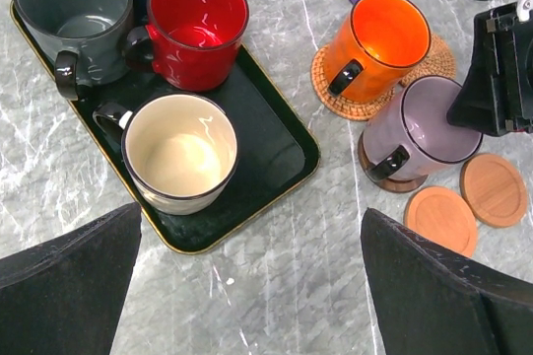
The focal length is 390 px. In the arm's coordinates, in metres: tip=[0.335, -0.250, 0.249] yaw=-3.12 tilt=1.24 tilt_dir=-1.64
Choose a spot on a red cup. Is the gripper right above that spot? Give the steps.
Red cup: pixel (186, 3)
Going straight down, the gripper lands at: (198, 270)
Offset right in the picture ≈ -0.036 m
Offset up in the picture ≈ 0.244 m
Picture right, in the arm's axes = (cos(yaw), sin(yaw)) = (cos(-3.12), sin(-3.12)) = (-1.000, -0.022)
Picture up, in the arm's axes = (-sin(yaw), cos(yaw)) = (0.022, -1.000)
Move = offset right · picture right + offset up · picture up = -0.036 · (-1.000, -0.022) + 0.244 · (0.022, -1.000) = (0.041, -0.243) m
Goal = tip + move = (0.335, -0.250) + (0.041, -0.243) = (0.376, -0.493) m
Length of the move = √(0.041² + (-0.243)²) = 0.246 m
Lined up (within 0.02 m)? 0.246 ≥ 0.02, so no
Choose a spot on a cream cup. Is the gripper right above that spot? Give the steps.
Cream cup: pixel (178, 141)
Going straight down, the gripper lands at: (198, 270)
Offset right in the picture ≈ -0.030 m
Offset up in the picture ≈ 0.116 m
Picture right, in the arm's axes = (cos(yaw), sin(yaw)) = (cos(-3.12), sin(-3.12)) = (-1.000, -0.022)
Picture up, in the arm's axes = (-sin(yaw), cos(yaw)) = (0.022, -1.000)
Move = offset right · picture right + offset up · picture up = -0.030 · (-1.000, -0.022) + 0.116 · (0.022, -1.000) = (0.033, -0.115) m
Goal = tip + move = (0.335, -0.250) + (0.033, -0.115) = (0.368, -0.365) m
Length of the move = √(0.033² + (-0.115)²) = 0.120 m
Lined up (within 0.02 m)? 0.120 ≥ 0.02, so no
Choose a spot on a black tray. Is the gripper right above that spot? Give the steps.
Black tray: pixel (279, 152)
Going straight down, the gripper lands at: (198, 270)
Offset right in the picture ≈ 0.075 m
Offset up in the picture ≈ 0.123 m
Picture right, in the arm's axes = (cos(yaw), sin(yaw)) = (cos(-3.12), sin(-3.12)) = (-1.000, -0.022)
Picture up, in the arm's axes = (-sin(yaw), cos(yaw)) = (0.022, -1.000)
Move = offset right · picture right + offset up · picture up = 0.075 · (-1.000, -0.022) + 0.123 · (0.022, -1.000) = (-0.072, -0.125) m
Goal = tip + move = (0.335, -0.250) + (-0.072, -0.125) = (0.263, -0.375) m
Length of the move = √((-0.072)² + (-0.125)²) = 0.144 m
Lined up (within 0.02 m)? 0.144 ≥ 0.02, so no
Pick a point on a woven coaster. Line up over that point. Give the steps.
Woven coaster: pixel (356, 111)
Going straight down, the gripper lands at: (198, 270)
Offset right in the picture ≈ 0.164 m
Offset up in the picture ≈ 0.181 m
Picture right, in the arm's axes = (cos(yaw), sin(yaw)) = (cos(-3.12), sin(-3.12)) = (-1.000, -0.022)
Picture up, in the arm's axes = (-sin(yaw), cos(yaw)) = (0.022, -1.000)
Move = offset right · picture right + offset up · picture up = 0.164 · (-1.000, -0.022) + 0.181 · (0.022, -1.000) = (-0.160, -0.185) m
Goal = tip + move = (0.335, -0.250) + (-0.160, -0.185) = (0.175, -0.435) m
Length of the move = √((-0.160)² + (-0.185)²) = 0.245 m
Lined up already (within 0.02 m)? 0.245 ≥ 0.02, so no
